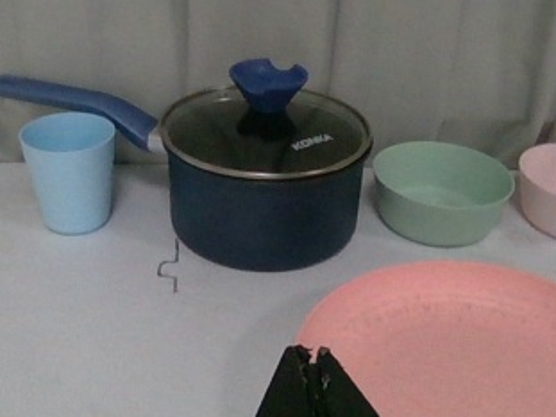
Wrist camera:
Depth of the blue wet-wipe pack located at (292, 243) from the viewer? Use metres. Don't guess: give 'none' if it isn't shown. none
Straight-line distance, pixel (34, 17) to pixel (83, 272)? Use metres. 0.221
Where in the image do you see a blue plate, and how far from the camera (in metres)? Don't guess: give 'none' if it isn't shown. none
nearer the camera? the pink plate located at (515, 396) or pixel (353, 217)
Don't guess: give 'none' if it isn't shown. pink plate located at (515, 396)
